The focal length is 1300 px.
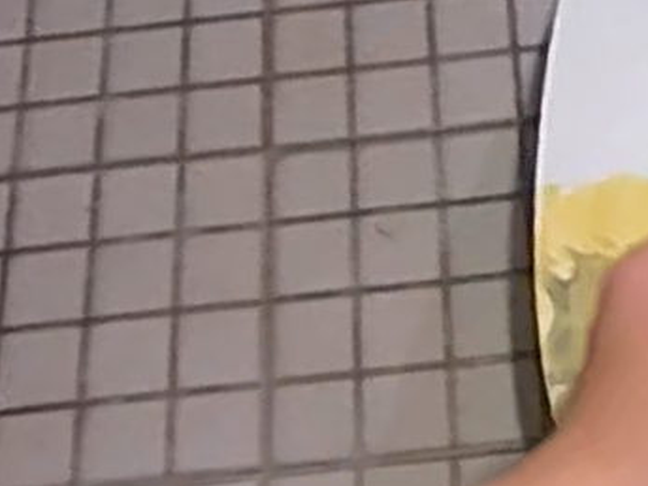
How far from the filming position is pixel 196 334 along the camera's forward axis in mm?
1167

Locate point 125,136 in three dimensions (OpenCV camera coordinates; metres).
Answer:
(-0.183, -0.099, 1.318)

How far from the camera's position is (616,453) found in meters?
0.394

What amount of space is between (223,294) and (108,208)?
5.97 inches

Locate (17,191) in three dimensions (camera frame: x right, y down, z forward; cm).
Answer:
(-28.0, -4.6, 132.0)

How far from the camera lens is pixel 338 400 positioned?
3.681 ft

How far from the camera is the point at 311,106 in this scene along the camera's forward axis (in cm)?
128.6

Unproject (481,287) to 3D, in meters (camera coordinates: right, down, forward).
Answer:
(0.138, 0.038, 1.144)

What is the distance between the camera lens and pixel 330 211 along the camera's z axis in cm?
122.5

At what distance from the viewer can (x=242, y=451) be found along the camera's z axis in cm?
112.4

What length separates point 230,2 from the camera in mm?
1378

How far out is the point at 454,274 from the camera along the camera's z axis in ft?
3.820

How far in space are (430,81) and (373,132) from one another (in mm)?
74

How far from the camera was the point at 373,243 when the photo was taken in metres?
1.200

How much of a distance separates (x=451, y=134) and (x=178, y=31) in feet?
1.029

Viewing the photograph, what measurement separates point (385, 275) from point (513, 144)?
0.173m
